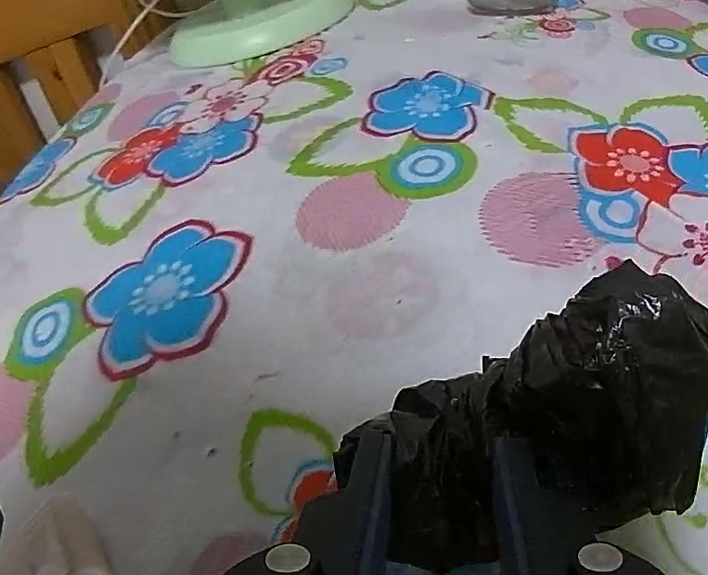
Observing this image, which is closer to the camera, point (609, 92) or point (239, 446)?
point (239, 446)

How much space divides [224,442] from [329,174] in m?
0.150

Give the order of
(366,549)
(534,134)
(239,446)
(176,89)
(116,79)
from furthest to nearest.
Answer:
(116,79) > (176,89) > (534,134) > (239,446) > (366,549)

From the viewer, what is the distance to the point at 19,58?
652 mm

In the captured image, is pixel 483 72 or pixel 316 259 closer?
pixel 316 259

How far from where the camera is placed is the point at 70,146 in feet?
1.314

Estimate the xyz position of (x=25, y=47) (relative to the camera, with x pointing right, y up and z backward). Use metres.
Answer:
(-0.445, 0.313, -0.619)

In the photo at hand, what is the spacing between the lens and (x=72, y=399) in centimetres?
21.9

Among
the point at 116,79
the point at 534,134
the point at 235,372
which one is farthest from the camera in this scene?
the point at 116,79

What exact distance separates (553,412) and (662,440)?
0.024 m

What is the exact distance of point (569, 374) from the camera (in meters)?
0.108

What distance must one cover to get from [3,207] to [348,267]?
0.962 ft

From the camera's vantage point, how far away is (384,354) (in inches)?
7.92

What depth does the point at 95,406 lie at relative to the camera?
21.4 cm

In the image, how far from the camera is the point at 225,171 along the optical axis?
31.3cm

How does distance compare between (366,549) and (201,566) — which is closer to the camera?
(366,549)

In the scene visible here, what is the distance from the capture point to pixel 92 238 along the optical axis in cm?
29.9

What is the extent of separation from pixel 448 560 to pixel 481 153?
207 millimetres

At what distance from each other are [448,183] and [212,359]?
0.133 metres

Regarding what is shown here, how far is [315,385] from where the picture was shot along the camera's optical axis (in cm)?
19.9

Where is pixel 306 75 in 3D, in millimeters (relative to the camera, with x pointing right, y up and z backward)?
(-36, 149, -384)

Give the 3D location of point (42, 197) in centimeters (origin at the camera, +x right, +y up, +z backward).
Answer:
(-22.0, 6.3, -35.4)

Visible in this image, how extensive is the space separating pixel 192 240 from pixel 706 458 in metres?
0.239
